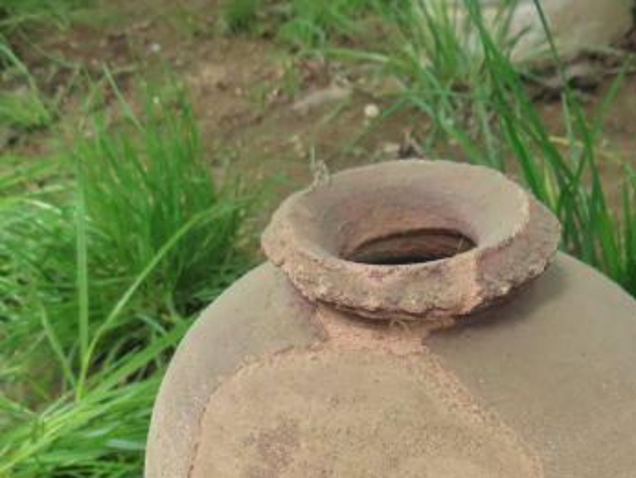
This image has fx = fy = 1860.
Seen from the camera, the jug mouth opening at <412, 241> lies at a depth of 88.5 centimeters.
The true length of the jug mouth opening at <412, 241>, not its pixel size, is 13.3 centimeters.
